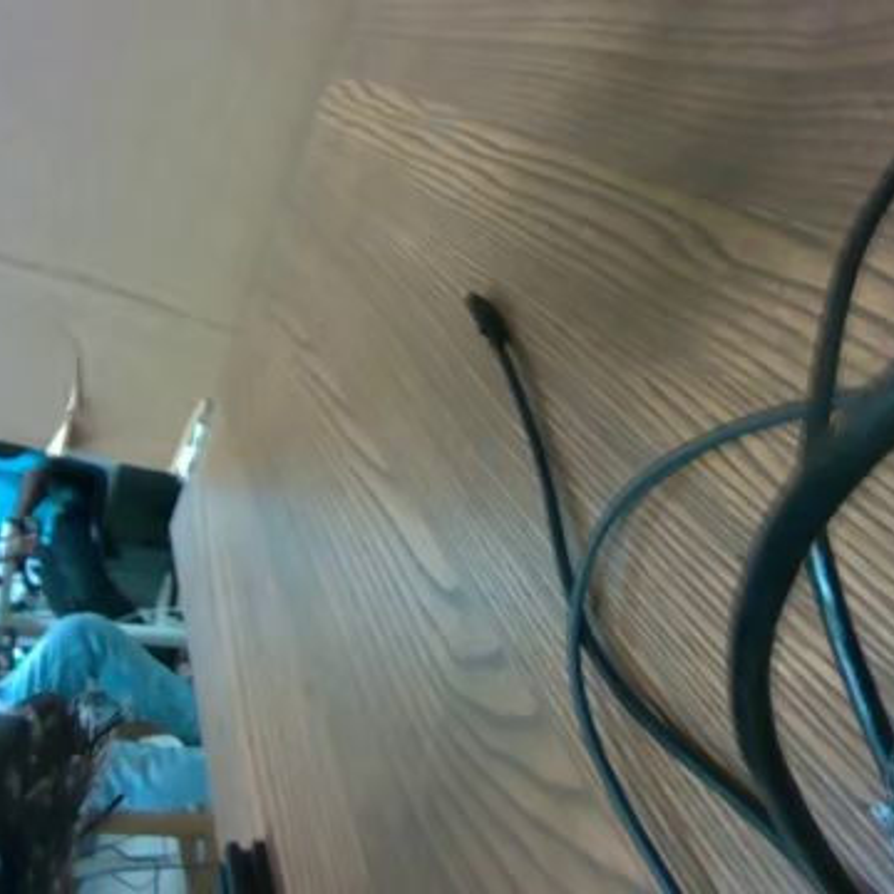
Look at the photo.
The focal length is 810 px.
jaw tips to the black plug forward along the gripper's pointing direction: 24.7 cm.
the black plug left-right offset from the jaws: Left by 0.7 cm.
